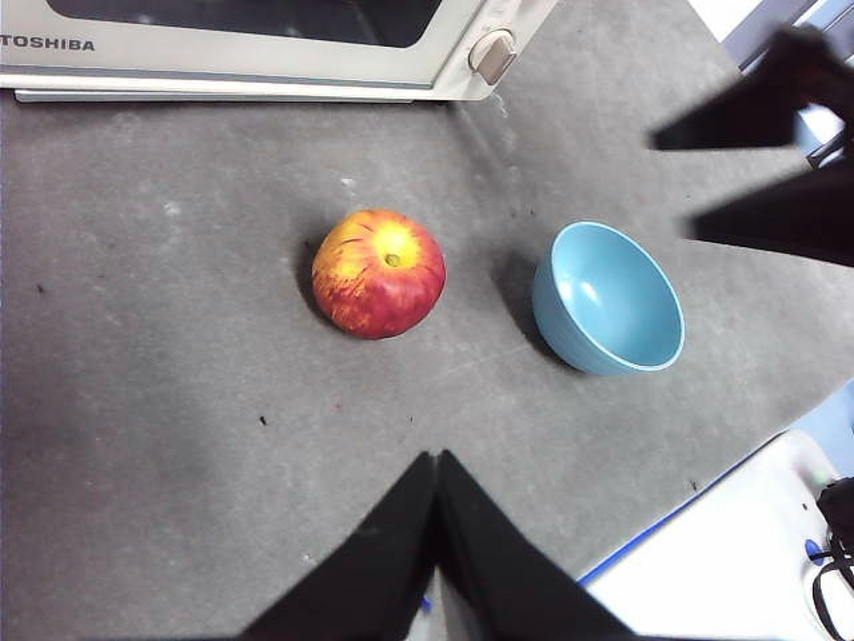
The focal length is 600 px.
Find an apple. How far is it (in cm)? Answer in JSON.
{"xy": [378, 270], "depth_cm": 32.5}
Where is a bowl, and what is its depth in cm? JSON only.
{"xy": [606, 303], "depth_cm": 48.8}
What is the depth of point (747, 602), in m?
0.428
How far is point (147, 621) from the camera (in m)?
0.255
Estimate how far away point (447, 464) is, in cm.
11.2
